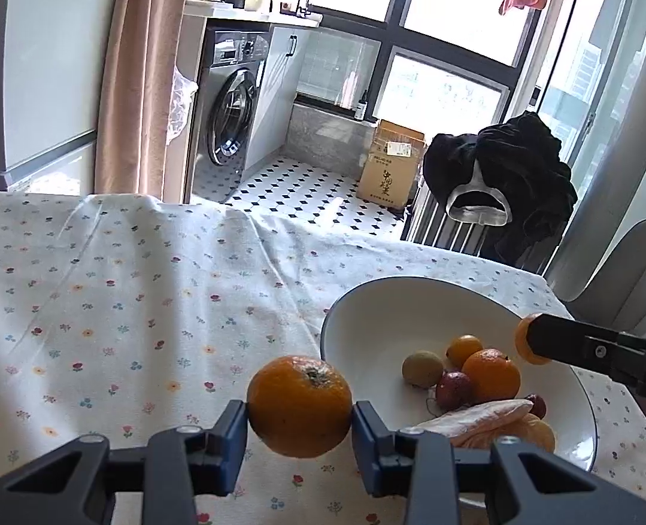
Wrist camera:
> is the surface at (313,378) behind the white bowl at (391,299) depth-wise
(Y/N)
N
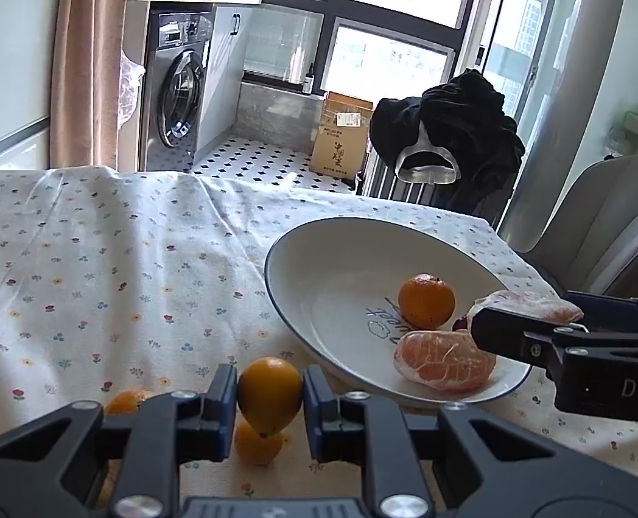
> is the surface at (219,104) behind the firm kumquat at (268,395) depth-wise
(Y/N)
Y
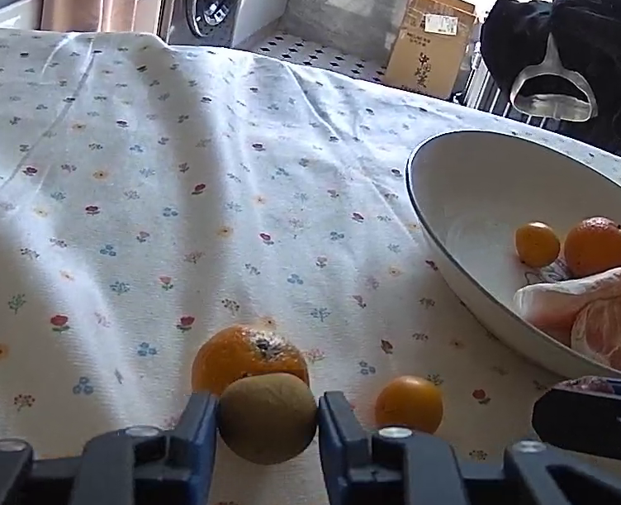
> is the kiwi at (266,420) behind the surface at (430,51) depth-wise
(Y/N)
N
